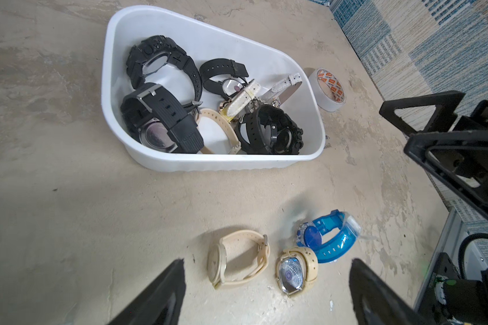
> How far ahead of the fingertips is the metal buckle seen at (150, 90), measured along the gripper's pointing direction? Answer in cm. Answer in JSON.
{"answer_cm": 10.1}
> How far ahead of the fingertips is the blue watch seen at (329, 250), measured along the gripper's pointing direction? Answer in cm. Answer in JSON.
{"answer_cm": 8.0}
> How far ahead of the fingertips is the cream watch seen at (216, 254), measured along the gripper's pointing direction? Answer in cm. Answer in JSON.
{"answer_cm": 6.2}
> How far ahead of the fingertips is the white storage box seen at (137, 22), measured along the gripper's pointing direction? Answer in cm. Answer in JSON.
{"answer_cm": 16.6}
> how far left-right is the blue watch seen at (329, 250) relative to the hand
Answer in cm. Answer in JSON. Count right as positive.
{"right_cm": 6.4}
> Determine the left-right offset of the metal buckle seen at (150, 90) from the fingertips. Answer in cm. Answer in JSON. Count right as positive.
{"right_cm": -9.5}
